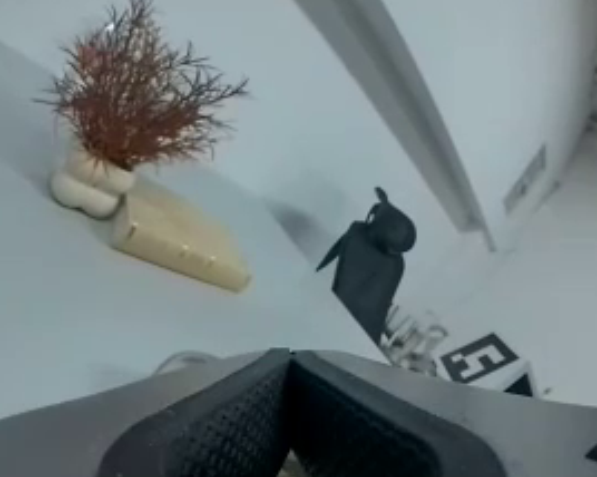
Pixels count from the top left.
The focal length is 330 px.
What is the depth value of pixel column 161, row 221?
approximately 0.43 meters

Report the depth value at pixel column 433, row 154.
approximately 1.64 meters

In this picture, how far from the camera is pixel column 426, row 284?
approximately 2.60 meters

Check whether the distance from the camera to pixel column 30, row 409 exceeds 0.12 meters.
yes

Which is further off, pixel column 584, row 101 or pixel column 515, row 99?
pixel column 584, row 101

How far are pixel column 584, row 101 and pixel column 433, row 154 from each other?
approximately 1.86 meters

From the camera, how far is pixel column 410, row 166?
approximately 1.61 meters

